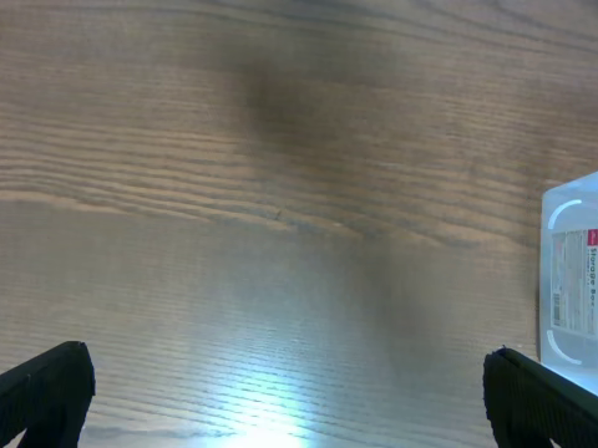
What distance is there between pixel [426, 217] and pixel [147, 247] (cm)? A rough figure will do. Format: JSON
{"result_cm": 26}
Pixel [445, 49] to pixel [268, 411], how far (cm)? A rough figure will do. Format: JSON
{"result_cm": 37}
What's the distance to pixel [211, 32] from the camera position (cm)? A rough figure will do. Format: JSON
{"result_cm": 38}
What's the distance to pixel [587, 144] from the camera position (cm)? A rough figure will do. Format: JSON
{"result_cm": 38}
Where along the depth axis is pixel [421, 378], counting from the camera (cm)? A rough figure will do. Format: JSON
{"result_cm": 36}
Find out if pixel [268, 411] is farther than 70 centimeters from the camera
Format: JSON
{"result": false}
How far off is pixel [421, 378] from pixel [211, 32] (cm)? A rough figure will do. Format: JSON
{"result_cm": 38}
